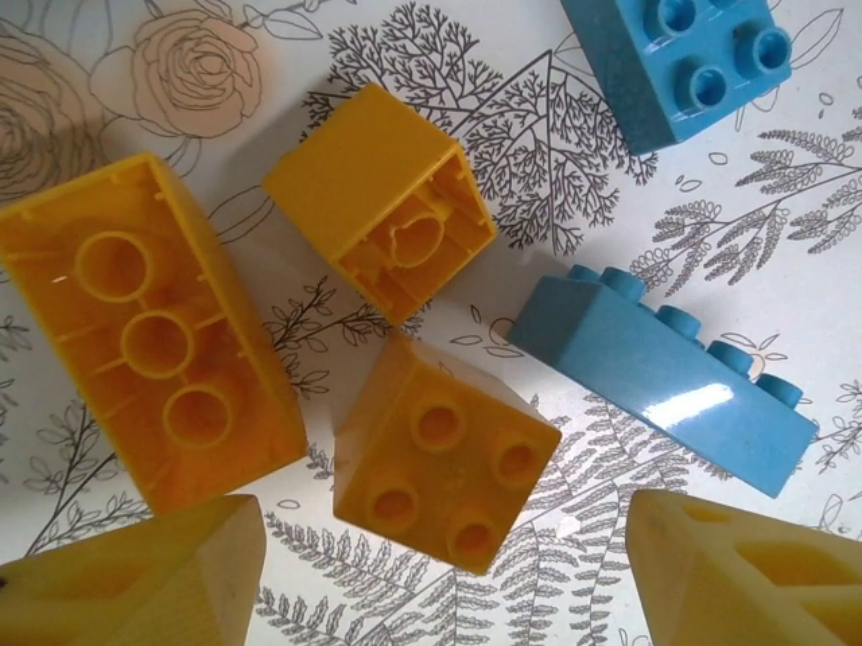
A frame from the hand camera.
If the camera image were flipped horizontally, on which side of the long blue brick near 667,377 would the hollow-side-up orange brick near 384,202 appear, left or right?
right
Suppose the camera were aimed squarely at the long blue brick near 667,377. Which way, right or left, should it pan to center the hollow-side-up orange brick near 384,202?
left
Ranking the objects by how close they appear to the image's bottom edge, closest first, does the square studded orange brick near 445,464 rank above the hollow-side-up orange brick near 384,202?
yes
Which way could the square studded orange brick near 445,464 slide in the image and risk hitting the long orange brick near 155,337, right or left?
left
